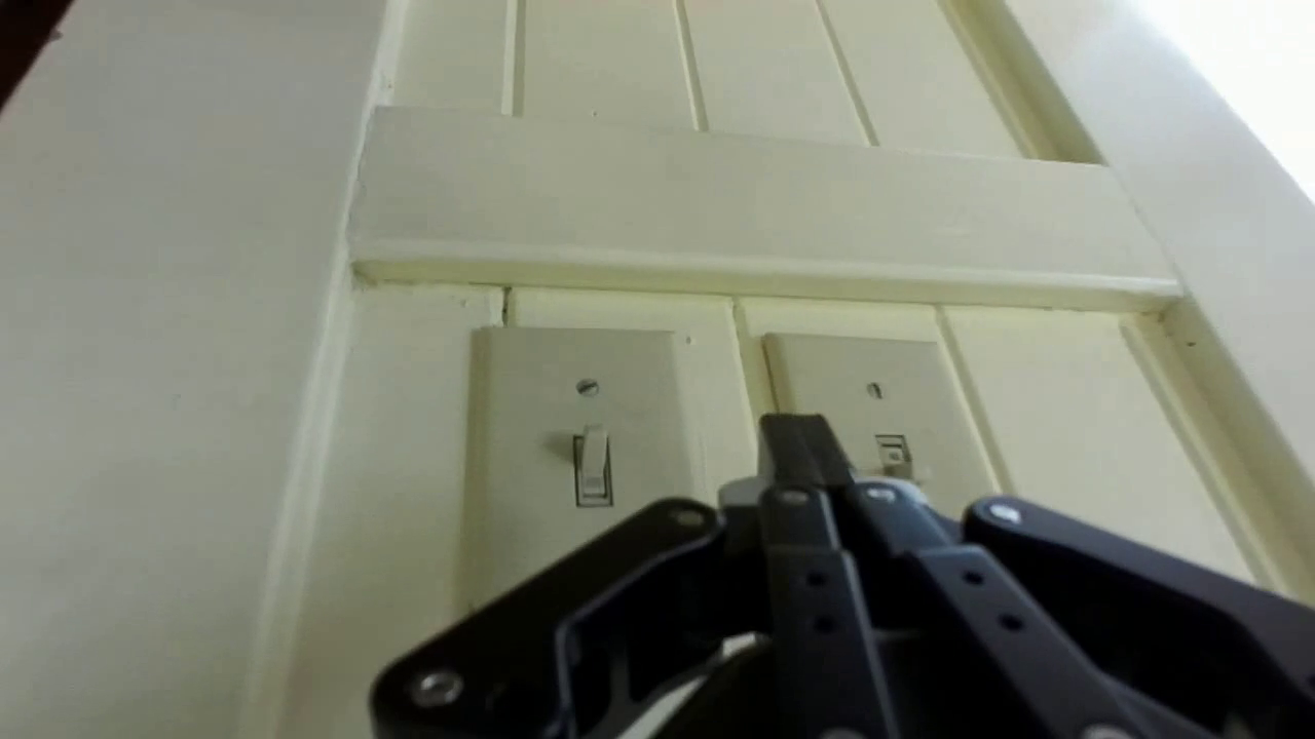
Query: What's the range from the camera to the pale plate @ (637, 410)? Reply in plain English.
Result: It's about 234 millimeters away.
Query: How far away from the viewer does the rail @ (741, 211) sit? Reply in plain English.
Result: 278 millimeters.
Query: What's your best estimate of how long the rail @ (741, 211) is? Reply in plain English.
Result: My estimate is 307 millimeters.
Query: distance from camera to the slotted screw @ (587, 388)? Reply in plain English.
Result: I'd say 236 millimeters.
